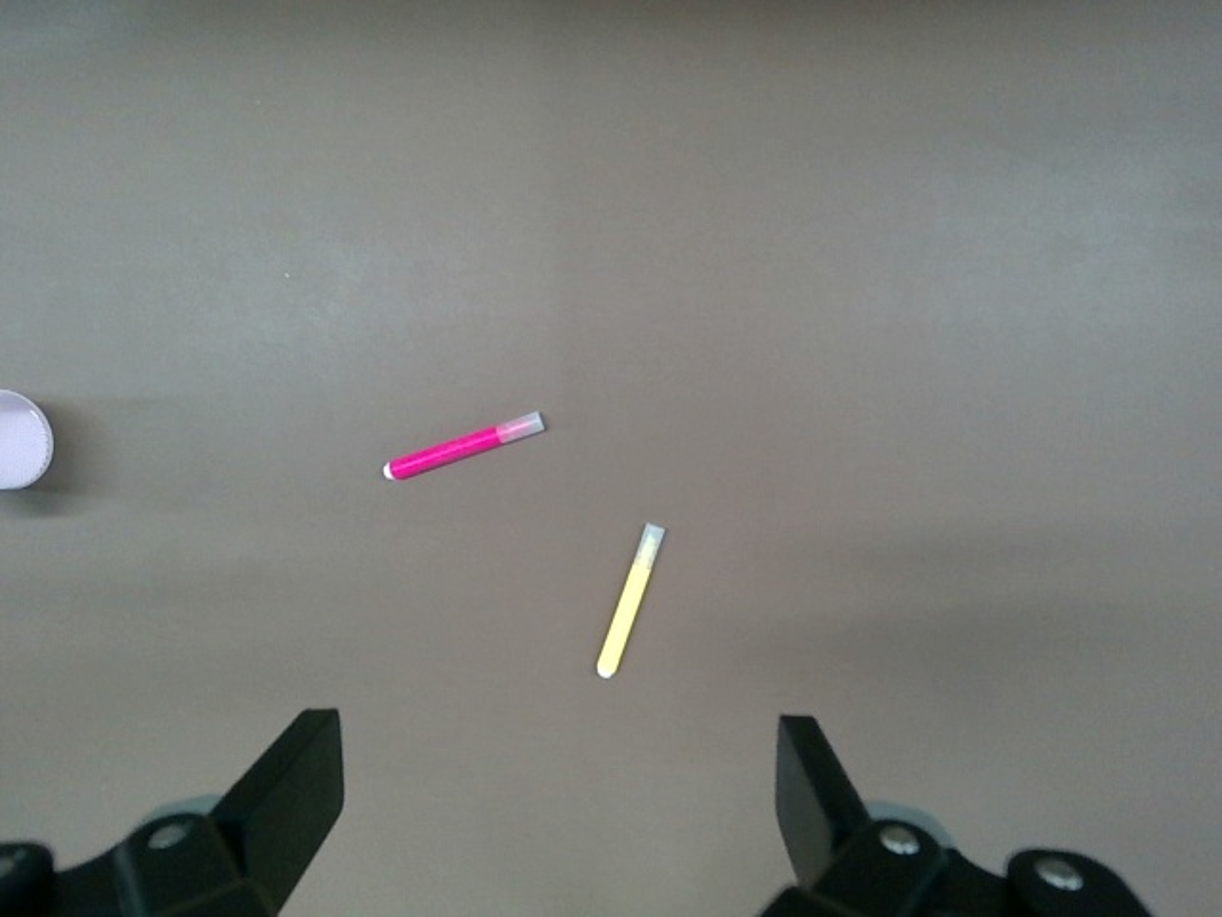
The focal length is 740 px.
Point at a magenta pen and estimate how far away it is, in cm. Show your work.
Location: (482, 440)
Endpoints: (384, 474), (541, 420)
Span in pixels = √((541 - 384)² + (474 - 420)²) = 166 px
Actual span ≈ 13.5 cm
Distance from the camera = focal length × actual span / span in pixels = 740 × 13.5 / 166 = 60.2 cm
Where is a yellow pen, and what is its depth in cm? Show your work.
Location: (652, 539)
Endpoints: (603, 677), (656, 526)
Span in pixels = √((656 - 603)² + (677 - 526)²) = 160 px
Actual span ≈ 13.5 cm
Distance from the camera = focal length × actual span / span in pixels = 740 × 13.5 / 160 = 62.4 cm
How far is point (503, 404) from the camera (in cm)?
59.5
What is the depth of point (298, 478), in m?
0.604
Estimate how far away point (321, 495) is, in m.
0.605
